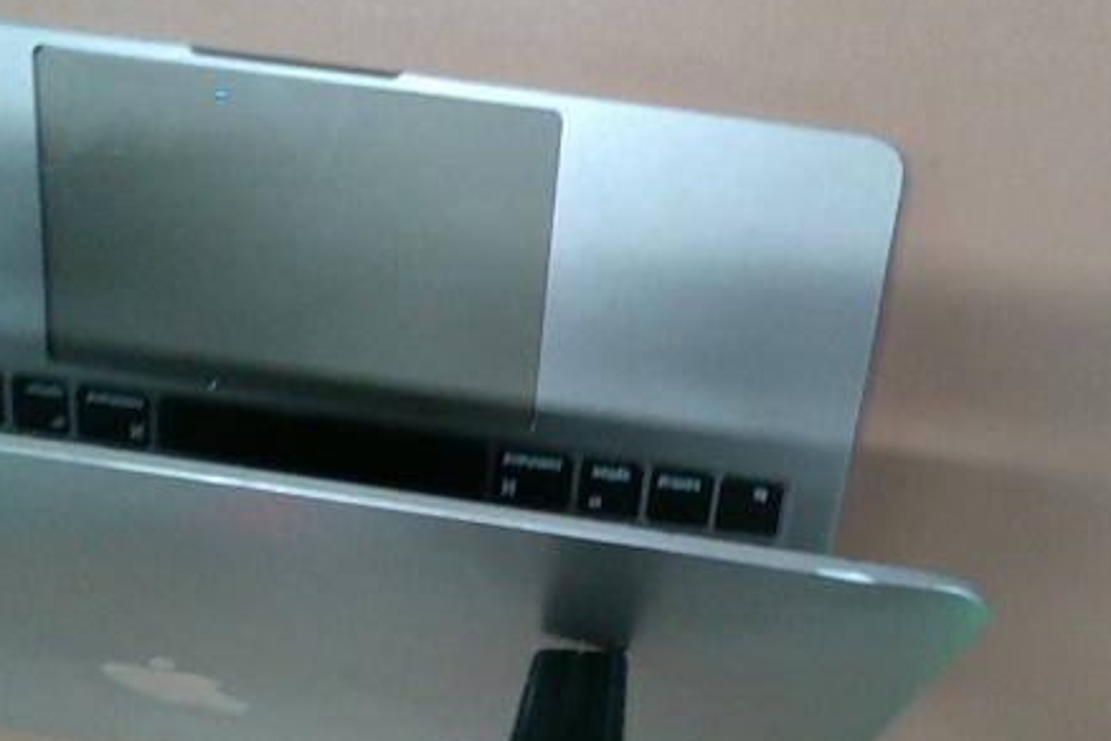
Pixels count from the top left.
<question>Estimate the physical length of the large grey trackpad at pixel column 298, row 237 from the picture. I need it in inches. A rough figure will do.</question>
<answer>About 5 in.</answer>
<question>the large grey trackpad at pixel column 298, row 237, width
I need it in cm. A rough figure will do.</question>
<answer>About 8 cm.</answer>
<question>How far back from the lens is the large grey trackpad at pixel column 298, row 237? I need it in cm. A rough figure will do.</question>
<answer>About 25 cm.</answer>
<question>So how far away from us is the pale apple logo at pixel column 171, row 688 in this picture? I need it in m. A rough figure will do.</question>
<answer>About 0.21 m.</answer>
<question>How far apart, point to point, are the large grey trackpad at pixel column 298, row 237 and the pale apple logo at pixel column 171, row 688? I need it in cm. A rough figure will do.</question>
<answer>About 11 cm.</answer>
